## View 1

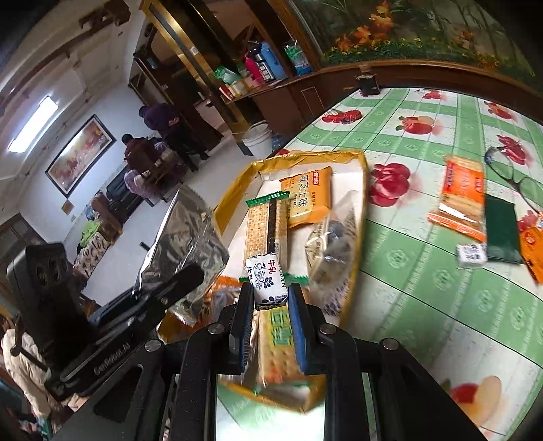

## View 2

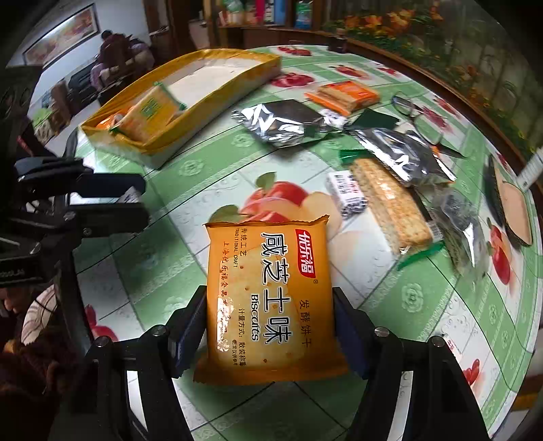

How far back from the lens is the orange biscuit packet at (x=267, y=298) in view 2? Somewhere near 10.3 centimetres.
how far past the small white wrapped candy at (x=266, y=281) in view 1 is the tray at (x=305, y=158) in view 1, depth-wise Close to 17.3 centimetres.
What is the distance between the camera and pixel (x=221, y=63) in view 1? Close to 150.6 centimetres.
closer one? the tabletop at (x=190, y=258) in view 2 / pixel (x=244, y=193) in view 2 The tabletop at (x=190, y=258) in view 2, by the look of it.
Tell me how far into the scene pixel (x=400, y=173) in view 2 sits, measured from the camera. Pixel (x=400, y=173) in view 2 sits about 13.2 centimetres away.
